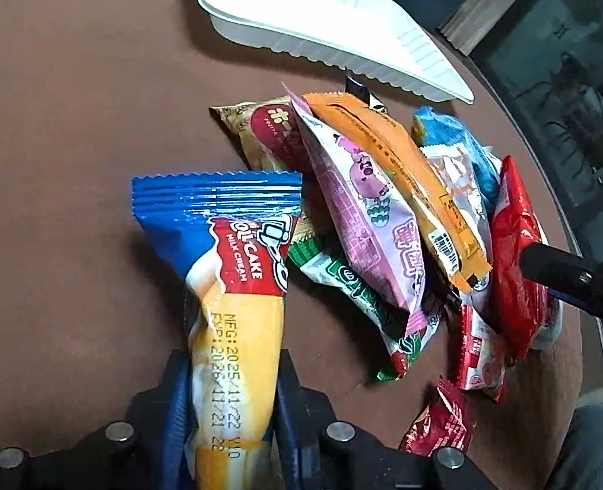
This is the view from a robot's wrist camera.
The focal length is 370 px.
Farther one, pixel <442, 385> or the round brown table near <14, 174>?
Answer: pixel <442, 385>
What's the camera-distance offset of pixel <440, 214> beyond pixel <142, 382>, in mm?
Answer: about 46 mm
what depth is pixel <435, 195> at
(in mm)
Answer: about 165 mm
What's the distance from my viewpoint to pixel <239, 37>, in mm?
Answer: about 224 mm
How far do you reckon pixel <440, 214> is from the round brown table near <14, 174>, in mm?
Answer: about 196 mm
